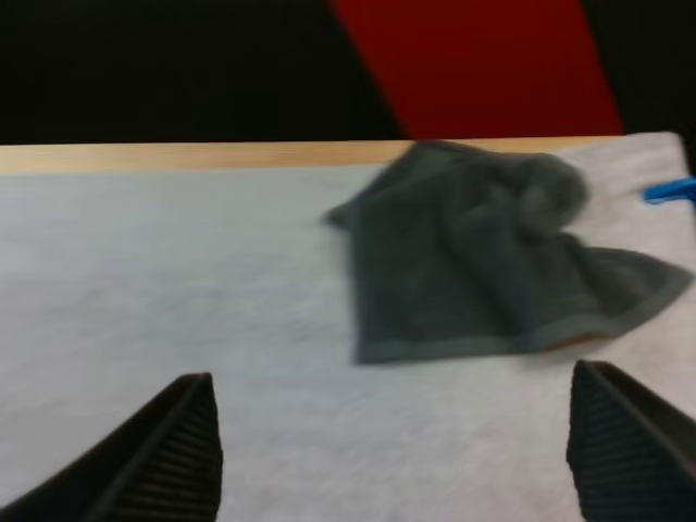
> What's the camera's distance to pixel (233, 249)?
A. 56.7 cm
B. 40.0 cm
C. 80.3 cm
A.
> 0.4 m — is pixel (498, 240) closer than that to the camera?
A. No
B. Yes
A.
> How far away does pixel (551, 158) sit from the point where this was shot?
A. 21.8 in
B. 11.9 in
A.
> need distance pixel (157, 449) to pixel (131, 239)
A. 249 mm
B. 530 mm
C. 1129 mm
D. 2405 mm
B.
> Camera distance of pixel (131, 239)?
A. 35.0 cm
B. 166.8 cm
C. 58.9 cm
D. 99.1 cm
C.
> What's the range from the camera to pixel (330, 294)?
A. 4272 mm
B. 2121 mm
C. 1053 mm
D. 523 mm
D.
